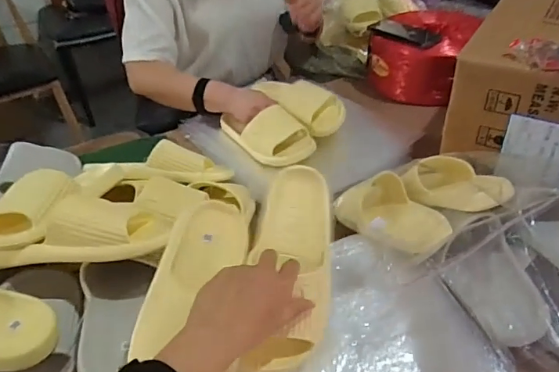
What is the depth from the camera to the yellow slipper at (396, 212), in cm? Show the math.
Opposite edges: (354, 186), (432, 253)
True size across the view ≈ 15.4 cm
Size in pixels = √((432 - 354)² + (253 - 186)²) = 103 px
Focal length ≈ 460 px
Distance from the camera = focal length × true size / size in pixels = 460 × 15.4 / 103 = 68.8 cm
